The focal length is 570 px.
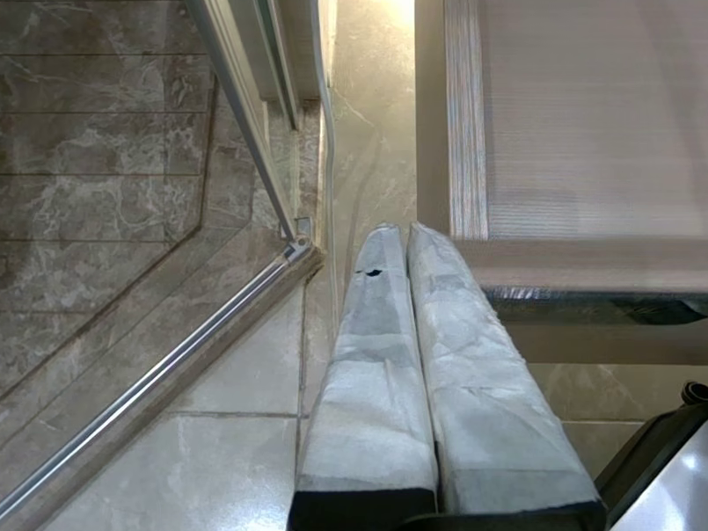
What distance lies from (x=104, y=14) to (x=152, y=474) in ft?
1.586

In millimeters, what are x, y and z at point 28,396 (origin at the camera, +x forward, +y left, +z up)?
(512, 295, -119)

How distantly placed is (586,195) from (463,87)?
14.8 cm

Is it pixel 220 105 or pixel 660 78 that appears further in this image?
pixel 220 105

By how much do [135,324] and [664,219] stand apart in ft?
1.426

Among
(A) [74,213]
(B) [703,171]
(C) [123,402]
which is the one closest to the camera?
(B) [703,171]

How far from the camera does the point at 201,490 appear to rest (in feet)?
1.673

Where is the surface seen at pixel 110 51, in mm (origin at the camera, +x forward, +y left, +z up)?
(609, 261, 229)

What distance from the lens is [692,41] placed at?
1.223 feet

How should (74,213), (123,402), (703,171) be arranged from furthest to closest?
1. (74,213)
2. (123,402)
3. (703,171)

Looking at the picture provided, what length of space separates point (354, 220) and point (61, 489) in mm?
360

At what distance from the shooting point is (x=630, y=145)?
35.8 cm

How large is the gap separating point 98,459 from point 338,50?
478 millimetres

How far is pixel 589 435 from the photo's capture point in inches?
20.60

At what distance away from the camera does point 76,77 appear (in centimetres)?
60.1

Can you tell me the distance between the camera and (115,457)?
0.515 metres

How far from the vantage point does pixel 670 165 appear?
13.94 inches

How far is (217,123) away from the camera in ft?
1.929

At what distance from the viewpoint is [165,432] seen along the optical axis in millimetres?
523

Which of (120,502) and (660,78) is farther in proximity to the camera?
(120,502)

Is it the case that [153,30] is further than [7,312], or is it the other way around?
[153,30]

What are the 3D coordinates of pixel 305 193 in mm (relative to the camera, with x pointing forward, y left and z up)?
(557, 48, 69)

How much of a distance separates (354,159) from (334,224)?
0.074 meters
